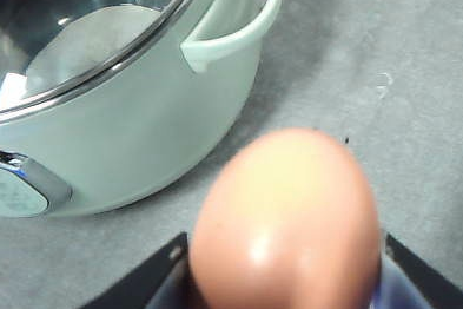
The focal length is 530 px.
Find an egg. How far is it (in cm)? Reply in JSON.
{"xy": [285, 244], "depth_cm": 10.0}
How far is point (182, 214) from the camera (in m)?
0.359
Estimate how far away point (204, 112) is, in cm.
31.4
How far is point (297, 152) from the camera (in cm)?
11.6
